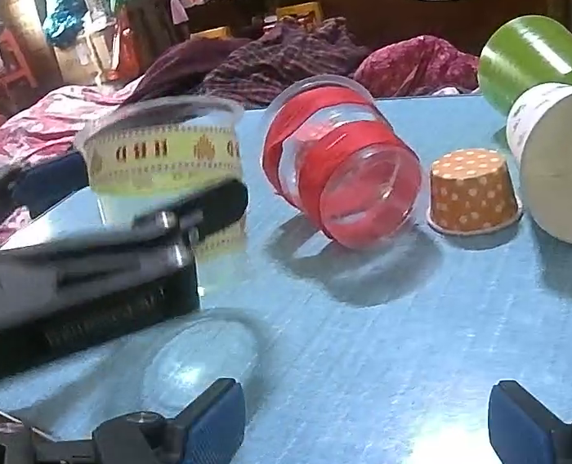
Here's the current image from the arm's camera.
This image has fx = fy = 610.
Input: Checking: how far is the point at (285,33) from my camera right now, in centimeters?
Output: 155.0 cm.
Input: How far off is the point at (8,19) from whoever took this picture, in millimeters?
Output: The depth is 3437 mm.
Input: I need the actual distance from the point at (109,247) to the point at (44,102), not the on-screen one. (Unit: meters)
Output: 2.390 m or so.
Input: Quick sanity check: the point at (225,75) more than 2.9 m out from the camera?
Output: no
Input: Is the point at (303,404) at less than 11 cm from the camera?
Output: no
